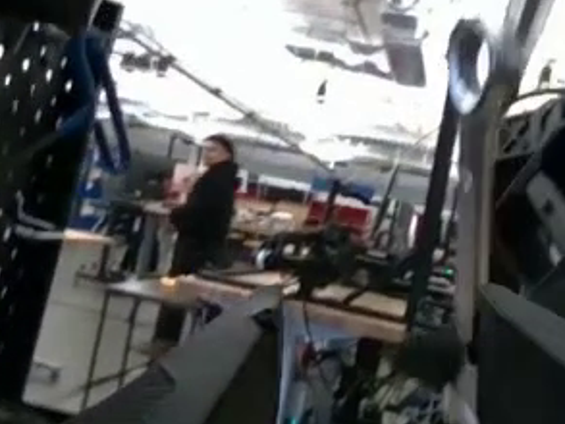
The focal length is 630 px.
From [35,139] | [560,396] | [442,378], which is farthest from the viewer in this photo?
[35,139]

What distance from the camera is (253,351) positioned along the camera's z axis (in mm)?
79

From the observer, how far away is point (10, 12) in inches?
8.67

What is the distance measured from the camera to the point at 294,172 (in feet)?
17.050

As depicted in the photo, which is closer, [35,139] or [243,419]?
[243,419]

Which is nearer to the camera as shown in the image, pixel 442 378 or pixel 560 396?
pixel 560 396

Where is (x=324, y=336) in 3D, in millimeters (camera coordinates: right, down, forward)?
(143, 406, 2044)

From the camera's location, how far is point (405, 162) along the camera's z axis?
506.9 cm

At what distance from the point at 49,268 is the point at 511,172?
12.47 inches

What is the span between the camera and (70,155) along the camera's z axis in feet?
1.369

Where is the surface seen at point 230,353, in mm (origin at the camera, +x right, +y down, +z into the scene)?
(-6, 17, 78)

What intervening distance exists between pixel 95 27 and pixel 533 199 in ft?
0.956

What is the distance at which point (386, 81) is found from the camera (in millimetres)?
5115

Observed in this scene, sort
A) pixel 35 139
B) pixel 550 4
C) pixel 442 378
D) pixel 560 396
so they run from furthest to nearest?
1. pixel 550 4
2. pixel 35 139
3. pixel 442 378
4. pixel 560 396

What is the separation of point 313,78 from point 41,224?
198.54 inches

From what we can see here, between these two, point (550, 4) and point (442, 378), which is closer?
point (442, 378)

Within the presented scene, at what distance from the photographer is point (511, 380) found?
0.285 ft

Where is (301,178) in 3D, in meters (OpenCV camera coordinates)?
(0.171, -0.279, 5.167)

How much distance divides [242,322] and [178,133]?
5.497 meters

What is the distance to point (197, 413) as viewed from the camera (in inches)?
2.48

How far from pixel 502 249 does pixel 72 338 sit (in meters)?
3.621

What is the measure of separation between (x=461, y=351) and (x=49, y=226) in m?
0.325

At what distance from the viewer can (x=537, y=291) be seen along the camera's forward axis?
16.9 cm
